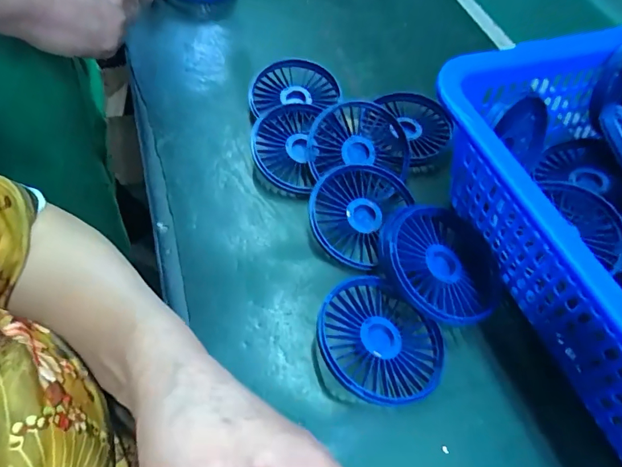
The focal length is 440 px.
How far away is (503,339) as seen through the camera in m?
0.313

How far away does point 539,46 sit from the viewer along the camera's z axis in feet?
1.086

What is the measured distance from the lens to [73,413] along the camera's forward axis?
8.04 inches

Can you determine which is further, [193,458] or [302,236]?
[302,236]

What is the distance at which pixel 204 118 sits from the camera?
0.418 meters

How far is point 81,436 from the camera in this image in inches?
7.98

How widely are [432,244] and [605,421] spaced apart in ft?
0.500

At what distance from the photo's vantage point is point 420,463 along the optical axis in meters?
0.270

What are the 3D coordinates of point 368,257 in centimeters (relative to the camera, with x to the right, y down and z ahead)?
(4.7, 2.0, 35.2)

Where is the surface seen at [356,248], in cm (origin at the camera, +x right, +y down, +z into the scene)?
(3.6, 1.2, 34.6)

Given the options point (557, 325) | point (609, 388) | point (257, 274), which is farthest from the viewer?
point (257, 274)

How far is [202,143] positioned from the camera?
40.0cm

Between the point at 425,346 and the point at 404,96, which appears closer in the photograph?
the point at 425,346

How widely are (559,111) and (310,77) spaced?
0.759 ft

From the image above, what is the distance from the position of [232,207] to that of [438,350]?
7.65 inches

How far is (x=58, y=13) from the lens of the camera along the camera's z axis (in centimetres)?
31.6

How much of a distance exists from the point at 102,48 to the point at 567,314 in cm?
38.6

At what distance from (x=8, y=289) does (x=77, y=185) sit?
0.270 meters

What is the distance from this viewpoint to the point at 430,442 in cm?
27.6

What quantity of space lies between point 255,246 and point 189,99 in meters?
0.186

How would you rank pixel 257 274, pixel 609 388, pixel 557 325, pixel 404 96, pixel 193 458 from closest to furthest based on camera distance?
1. pixel 193 458
2. pixel 609 388
3. pixel 557 325
4. pixel 257 274
5. pixel 404 96

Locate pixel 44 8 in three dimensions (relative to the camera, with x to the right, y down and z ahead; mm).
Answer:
(-188, -158, 308)
